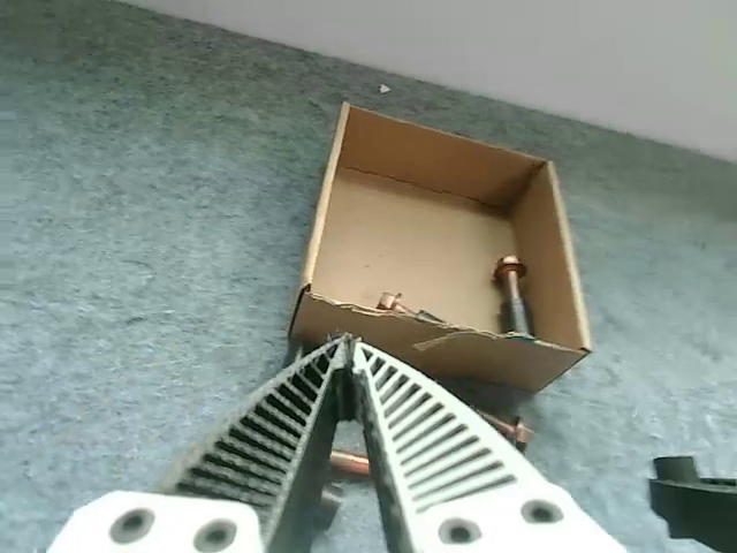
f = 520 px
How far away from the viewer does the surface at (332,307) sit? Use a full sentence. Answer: The distance from the camera to the surface at (332,307) is 24 centimetres.
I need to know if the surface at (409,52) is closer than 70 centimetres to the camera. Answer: yes
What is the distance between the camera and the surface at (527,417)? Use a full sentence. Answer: The camera depth at the surface at (527,417) is 28 centimetres.
